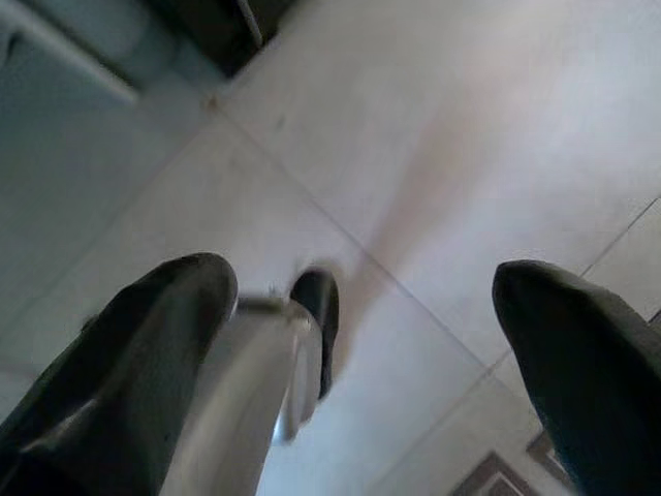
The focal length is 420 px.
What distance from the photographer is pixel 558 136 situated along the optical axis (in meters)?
0.61

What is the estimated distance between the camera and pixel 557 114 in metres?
0.61

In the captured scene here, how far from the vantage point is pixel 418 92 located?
24.46 inches

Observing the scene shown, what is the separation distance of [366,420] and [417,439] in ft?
0.27

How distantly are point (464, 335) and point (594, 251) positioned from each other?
0.748ft

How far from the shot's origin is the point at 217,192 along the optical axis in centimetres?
65.0

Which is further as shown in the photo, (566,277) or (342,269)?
(342,269)

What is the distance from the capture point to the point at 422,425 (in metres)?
0.62

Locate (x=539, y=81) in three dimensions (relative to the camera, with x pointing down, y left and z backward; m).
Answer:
(-0.239, -0.312, -0.615)

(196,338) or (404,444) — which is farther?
(404,444)

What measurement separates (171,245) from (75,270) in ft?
0.58

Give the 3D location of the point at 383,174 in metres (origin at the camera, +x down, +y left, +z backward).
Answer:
(-0.102, -0.081, -0.625)

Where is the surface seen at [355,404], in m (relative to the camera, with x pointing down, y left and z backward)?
(0.245, -0.039, -0.629)

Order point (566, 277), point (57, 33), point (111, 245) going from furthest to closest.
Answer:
point (111, 245) > point (57, 33) > point (566, 277)

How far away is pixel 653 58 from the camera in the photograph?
0.62 metres

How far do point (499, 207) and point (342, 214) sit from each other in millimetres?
232

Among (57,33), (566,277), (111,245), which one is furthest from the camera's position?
(111,245)

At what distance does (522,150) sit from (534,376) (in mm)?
603

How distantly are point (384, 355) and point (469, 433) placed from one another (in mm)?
169

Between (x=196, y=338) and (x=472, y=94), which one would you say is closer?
(x=196, y=338)

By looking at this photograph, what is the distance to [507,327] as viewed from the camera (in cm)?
9.7

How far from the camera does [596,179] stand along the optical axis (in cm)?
61.1

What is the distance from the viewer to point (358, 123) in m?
0.63
